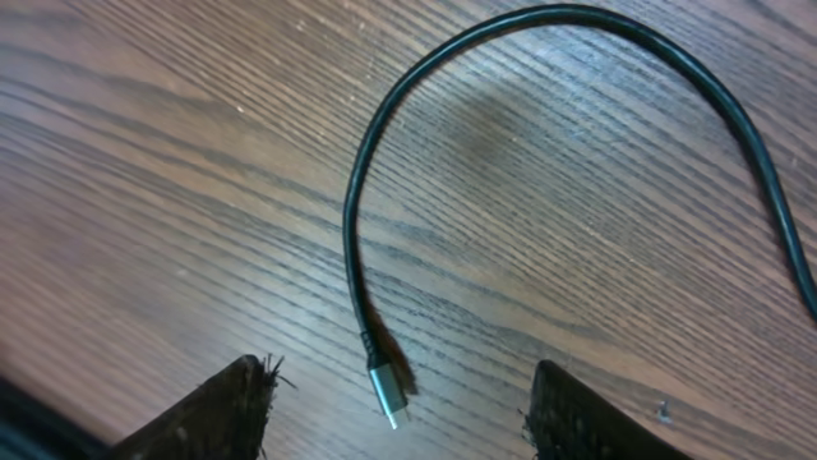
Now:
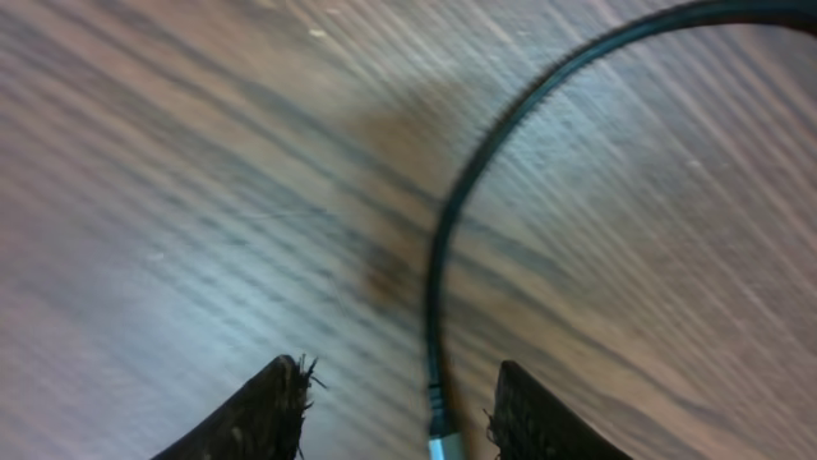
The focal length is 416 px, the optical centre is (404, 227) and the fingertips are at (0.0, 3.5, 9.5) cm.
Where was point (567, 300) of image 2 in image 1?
[448, 258]
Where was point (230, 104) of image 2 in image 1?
[201, 166]
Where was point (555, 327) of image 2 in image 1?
[446, 279]
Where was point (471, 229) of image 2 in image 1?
[369, 219]
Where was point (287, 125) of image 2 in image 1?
[238, 172]
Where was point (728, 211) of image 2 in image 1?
[551, 168]
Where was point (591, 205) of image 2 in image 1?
[447, 185]
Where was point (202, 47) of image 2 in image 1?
[177, 134]
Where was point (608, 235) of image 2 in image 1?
[465, 204]
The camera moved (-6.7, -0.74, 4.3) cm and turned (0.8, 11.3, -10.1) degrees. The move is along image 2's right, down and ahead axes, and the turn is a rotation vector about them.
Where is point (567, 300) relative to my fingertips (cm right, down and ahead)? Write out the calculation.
Match in image 1: (448, 258)
Lens distortion: small
Corrected for the turn = (448, 258) rotated by (-0.8, -11.3, 10.1) degrees = (359, 264)
Shift in x = 359 − 567 = -208 px
Pixels from centre = 359 − 404 = -45 px
Depth = (focal length × move right − pixels from centre × move ahead) / shift = (416 × (-6.7) − (-45) × 4.3) / (-208) = (-2787.2 − (-193.5)) / (-208) = -2593.7 / (-208) = 12.5 cm
Right of the camera = (x − centre x) × depth / focal length = (567 − 404) × 12.5 / 416 = 4.9 cm
Down from the camera = (y − centre y) × depth / focal length = (300 − 227) × 12.5 / 416 = 2.2 cm
From the fingertips = (right, down, depth) − fingertips = (4.9, 2.2, 12.5) − (0.0, 3.5, 9.5) = (4.9, -1.3, 3.0) cm
Is that point where the fingertips would close? no
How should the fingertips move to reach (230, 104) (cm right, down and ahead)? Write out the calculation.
Match in image 1: (201, 166)
Lens distortion: small
Corrected for the turn = (201, 166) rotated by (-0.8, -11.3, 10.1) degrees = (104, 118)
Shift in x = 104 − 230 = -126 px
Pixels from centre = 104 − 404 = -300 px
Depth = (focal length × move right − pixels from centre × move ahead) / shift = (416 × (-6.7) − (-300) × 4.3) / (-126) = (-2787.2 − (-1290)) / (-126) = -1497.2 / (-126) = 11.9 cm
Right of the camera = (x − centre x) × depth / focal length = (230 − 404) × 11.9 / 416 = -5.0 cm
Down from the camera = (y − centre y) × depth / focal length = (104 − 227) × 11.9 / 416 = -3.5 cm
From the fingertips = (right, down, depth) − fingertips = (-5.0, -3.5, 11.9) − (0.0, 3.5, 9.5) = (-5.0, -7.0, 2.4) cm
Is that point where the fingertips would close? no
